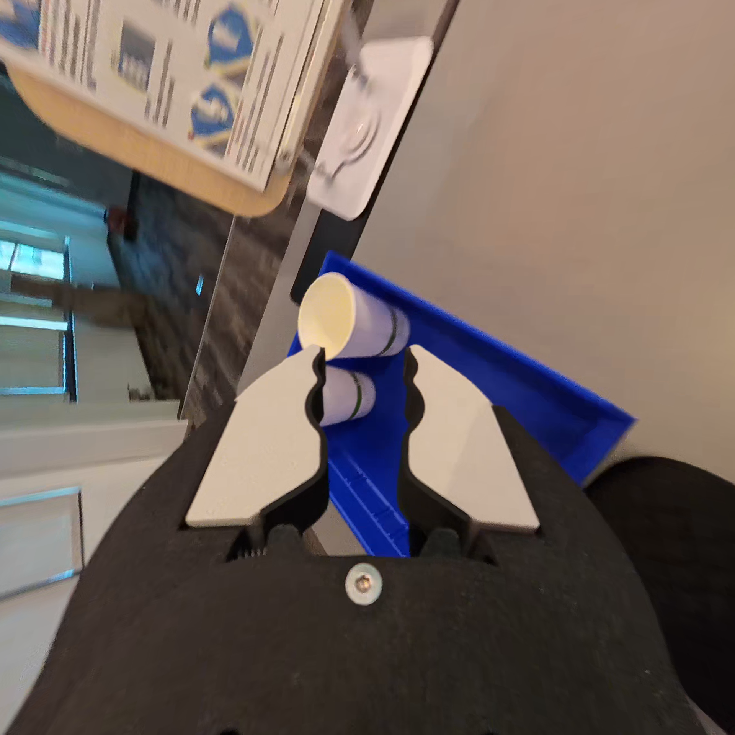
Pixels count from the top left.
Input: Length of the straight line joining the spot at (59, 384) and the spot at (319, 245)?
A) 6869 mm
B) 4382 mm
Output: B)
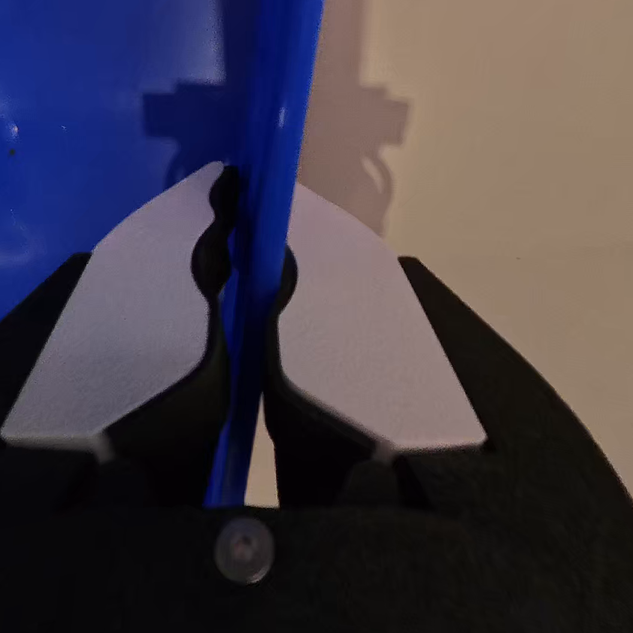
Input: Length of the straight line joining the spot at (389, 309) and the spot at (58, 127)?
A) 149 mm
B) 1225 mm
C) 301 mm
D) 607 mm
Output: A)
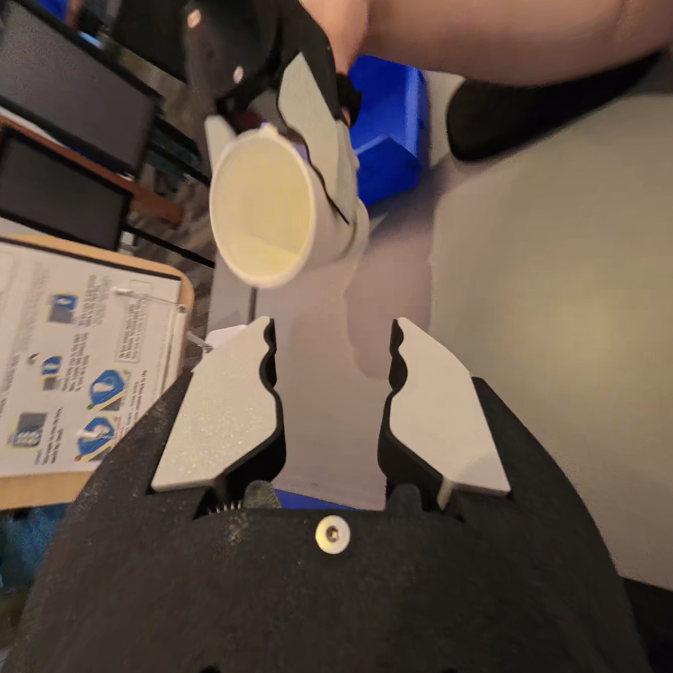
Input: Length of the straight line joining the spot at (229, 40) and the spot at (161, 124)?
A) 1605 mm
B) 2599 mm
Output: B)
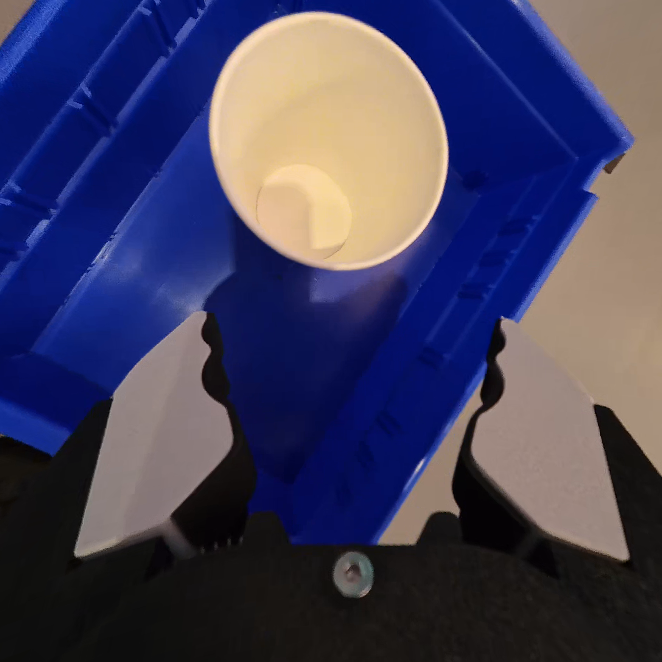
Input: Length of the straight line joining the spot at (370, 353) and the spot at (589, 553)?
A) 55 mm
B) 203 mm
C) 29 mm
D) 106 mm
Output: B)
